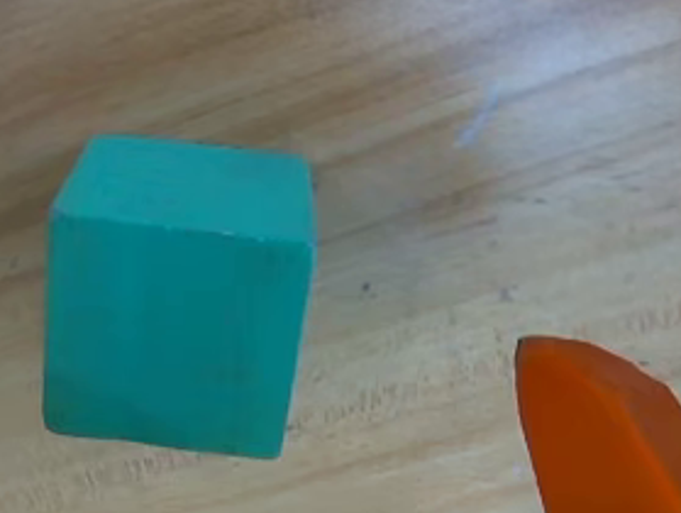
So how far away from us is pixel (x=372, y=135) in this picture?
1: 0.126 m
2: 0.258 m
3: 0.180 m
3
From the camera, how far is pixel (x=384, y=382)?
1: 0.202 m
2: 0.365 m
1
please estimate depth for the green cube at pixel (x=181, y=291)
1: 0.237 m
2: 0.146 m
2
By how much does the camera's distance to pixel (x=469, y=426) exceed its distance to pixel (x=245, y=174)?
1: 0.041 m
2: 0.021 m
1
